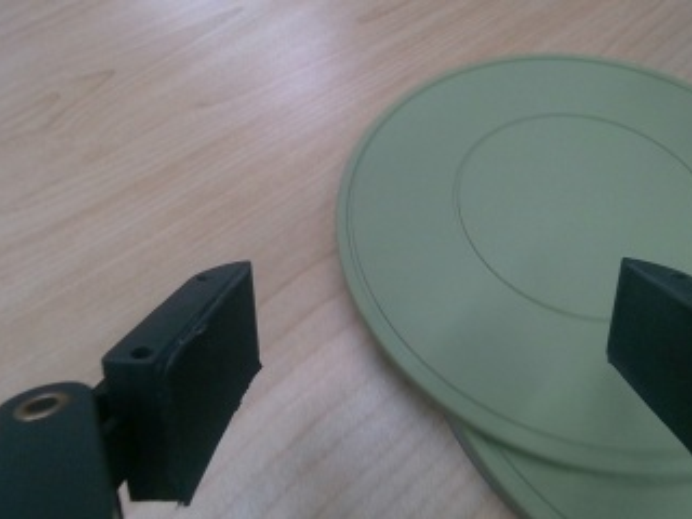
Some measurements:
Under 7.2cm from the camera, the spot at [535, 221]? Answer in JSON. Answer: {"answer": false}
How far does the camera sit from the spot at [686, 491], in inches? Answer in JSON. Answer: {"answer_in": 4.2}
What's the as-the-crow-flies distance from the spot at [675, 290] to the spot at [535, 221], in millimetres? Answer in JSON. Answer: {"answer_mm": 76}
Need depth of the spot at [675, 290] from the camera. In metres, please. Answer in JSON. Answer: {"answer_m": 0.076}
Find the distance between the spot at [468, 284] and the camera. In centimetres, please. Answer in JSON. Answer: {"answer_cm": 14.0}
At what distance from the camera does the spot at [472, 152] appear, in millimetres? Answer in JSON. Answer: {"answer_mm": 165}
